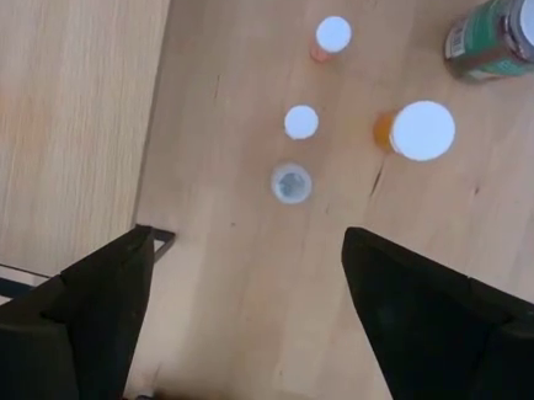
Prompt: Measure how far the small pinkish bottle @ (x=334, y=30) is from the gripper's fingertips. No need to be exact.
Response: 26 centimeters

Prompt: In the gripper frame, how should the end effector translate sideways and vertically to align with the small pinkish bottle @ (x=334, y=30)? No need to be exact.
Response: right 9 centimeters / up 6 centimeters

